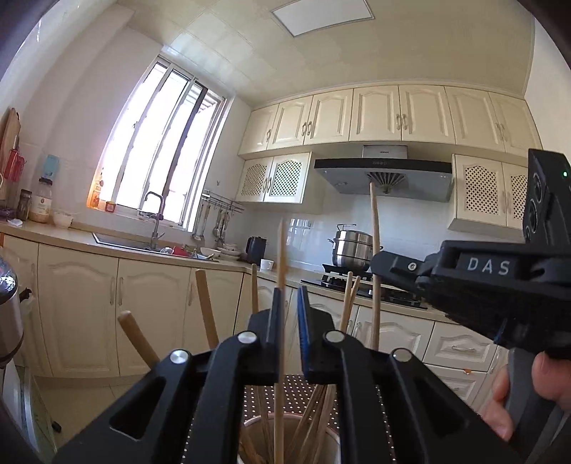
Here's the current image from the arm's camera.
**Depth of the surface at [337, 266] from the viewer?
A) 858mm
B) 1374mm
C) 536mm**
B

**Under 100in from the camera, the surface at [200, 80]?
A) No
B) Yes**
B

